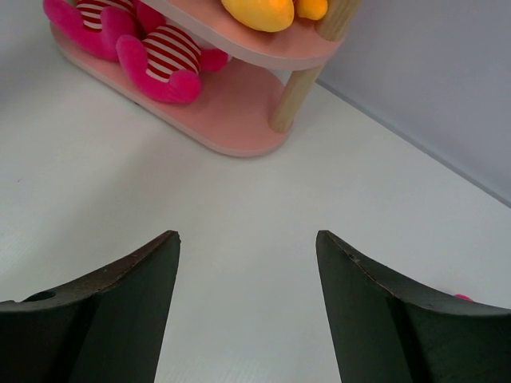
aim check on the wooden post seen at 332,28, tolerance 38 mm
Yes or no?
No.
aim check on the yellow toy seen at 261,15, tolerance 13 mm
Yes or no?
No.
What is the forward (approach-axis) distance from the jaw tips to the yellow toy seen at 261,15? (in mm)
196 mm.
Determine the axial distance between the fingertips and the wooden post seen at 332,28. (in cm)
24.2 cm.
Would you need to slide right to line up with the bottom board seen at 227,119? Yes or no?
No.
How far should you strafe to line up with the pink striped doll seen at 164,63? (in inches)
4.4 in left.
